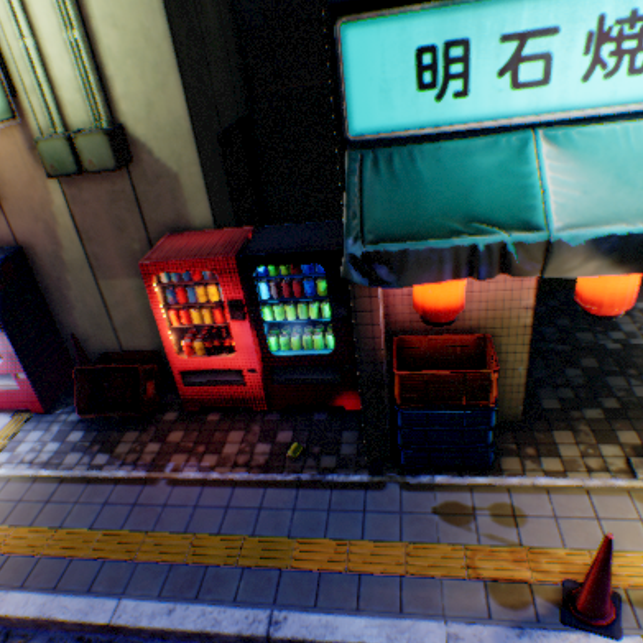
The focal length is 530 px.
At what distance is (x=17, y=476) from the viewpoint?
596 cm

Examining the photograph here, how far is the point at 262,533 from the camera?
4.88m

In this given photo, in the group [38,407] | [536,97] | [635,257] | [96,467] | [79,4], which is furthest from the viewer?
[38,407]

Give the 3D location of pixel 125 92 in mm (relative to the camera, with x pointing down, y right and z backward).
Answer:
(-2437, -2120, -5737)

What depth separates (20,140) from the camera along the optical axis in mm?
6132

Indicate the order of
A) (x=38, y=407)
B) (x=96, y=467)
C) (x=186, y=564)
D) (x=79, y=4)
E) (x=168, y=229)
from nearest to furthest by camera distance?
(x=186, y=564) → (x=79, y=4) → (x=96, y=467) → (x=168, y=229) → (x=38, y=407)

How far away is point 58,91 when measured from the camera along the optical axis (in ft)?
19.1

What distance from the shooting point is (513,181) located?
3.63m

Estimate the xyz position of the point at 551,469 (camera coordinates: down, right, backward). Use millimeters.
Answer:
(1486, 2271, -5236)

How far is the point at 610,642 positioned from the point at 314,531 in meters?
2.43

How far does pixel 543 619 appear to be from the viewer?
393 centimetres

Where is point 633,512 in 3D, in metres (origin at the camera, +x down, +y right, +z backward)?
(1.70, 2.75, -4.68)

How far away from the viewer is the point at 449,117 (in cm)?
372

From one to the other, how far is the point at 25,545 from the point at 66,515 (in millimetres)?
452

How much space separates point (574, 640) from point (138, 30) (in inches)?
261

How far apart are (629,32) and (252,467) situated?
4859 millimetres

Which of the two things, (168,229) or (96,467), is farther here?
(168,229)

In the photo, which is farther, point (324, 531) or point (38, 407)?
point (38, 407)

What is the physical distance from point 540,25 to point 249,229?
11.9 ft

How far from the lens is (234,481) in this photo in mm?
5522

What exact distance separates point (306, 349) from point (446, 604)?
301 centimetres

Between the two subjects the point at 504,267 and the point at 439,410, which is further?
the point at 439,410

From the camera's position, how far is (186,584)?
4476 millimetres
